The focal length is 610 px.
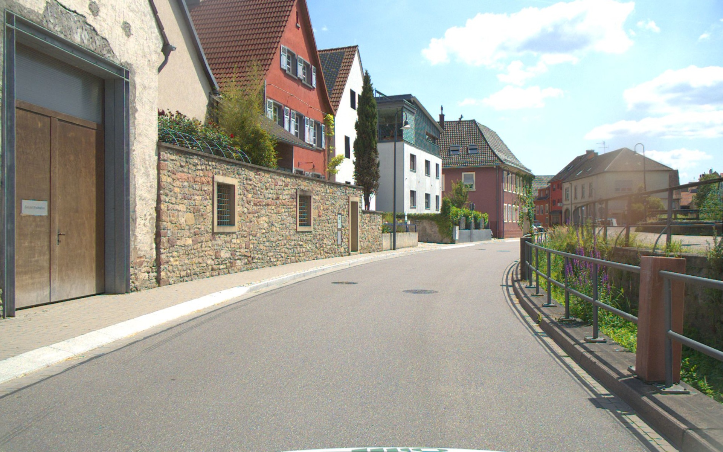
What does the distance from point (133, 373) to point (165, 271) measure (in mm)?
7320

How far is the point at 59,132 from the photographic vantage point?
1048 centimetres

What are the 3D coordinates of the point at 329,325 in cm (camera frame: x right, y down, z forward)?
(-58, 150, 930)

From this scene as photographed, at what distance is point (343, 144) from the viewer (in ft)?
109

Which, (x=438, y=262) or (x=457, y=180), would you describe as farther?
(x=457, y=180)

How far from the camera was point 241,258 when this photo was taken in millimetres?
16985

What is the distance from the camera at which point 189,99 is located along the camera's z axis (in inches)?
766

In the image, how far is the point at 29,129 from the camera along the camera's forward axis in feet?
32.0

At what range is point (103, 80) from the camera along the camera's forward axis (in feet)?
38.5

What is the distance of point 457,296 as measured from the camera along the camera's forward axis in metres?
13.5

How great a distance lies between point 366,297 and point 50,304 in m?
6.04

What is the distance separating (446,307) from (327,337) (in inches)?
159

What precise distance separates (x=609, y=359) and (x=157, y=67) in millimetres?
10576

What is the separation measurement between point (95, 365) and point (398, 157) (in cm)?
4232

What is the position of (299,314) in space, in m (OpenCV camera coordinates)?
(-1.17, 1.51, 10.47)

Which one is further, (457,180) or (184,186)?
(457,180)

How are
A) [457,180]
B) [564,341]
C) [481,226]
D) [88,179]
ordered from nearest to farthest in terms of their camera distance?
[564,341] < [88,179] < [481,226] < [457,180]

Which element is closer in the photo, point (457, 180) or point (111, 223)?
point (111, 223)

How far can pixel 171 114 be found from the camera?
1845 cm

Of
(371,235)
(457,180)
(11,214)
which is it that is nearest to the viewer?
(11,214)

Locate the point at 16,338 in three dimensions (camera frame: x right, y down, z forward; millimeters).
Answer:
(-4324, 1366, 7493)

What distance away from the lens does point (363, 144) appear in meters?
29.9

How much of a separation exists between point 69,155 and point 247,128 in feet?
27.4
